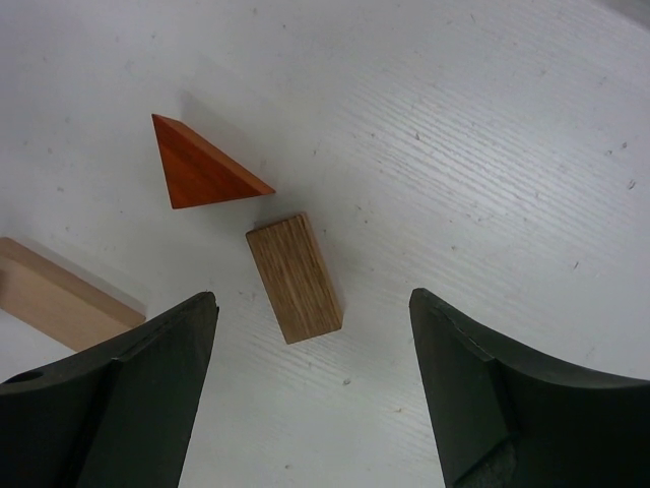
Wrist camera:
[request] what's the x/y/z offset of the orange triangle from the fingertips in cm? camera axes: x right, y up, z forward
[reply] (-4.9, 5.0, 2.3)
